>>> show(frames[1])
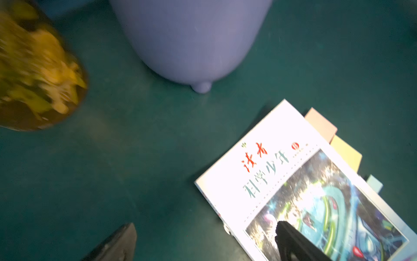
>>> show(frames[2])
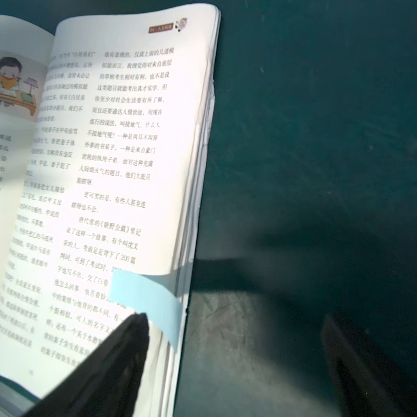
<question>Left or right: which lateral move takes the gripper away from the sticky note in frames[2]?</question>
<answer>right</answer>
